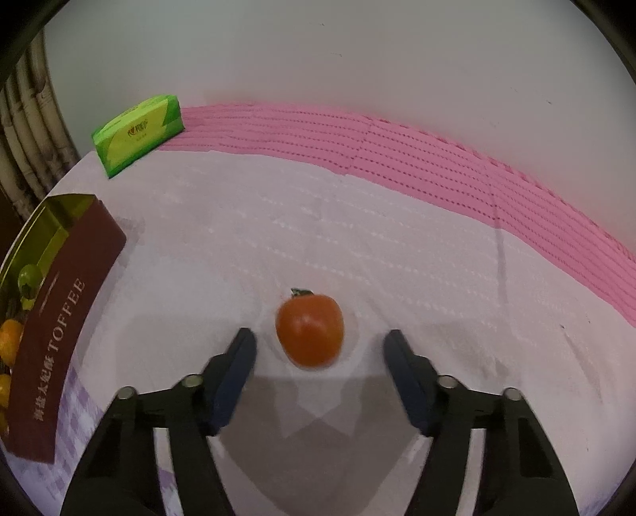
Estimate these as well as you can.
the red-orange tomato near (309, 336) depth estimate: 103 millimeters
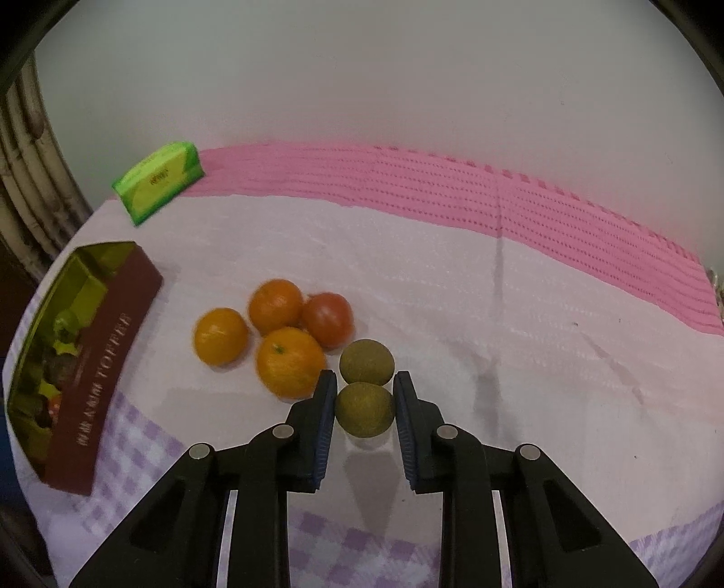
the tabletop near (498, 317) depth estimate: 186 millimeters
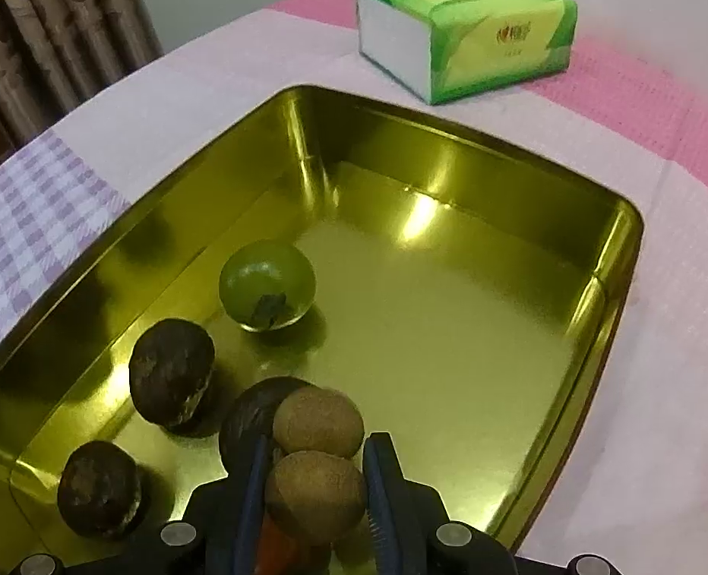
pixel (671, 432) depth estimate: 149 millimeters
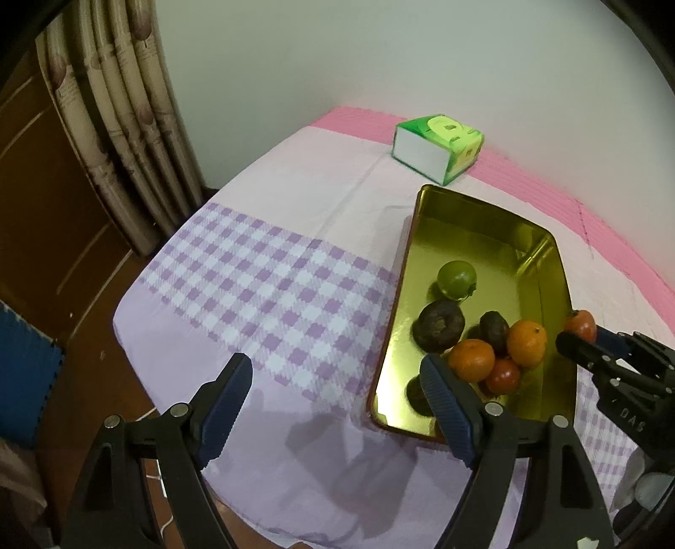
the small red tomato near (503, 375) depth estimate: 167 millimeters
